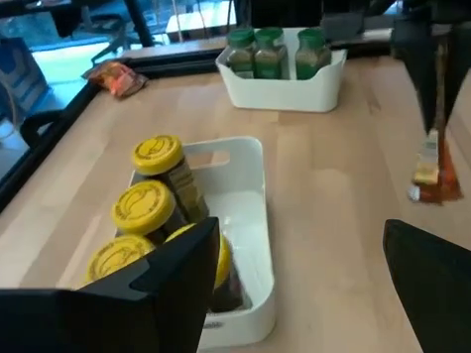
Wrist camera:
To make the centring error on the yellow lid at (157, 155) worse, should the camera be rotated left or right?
Right.

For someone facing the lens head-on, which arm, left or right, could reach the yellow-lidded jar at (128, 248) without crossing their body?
Right.

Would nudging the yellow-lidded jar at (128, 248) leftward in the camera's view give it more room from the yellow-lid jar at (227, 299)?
Yes.

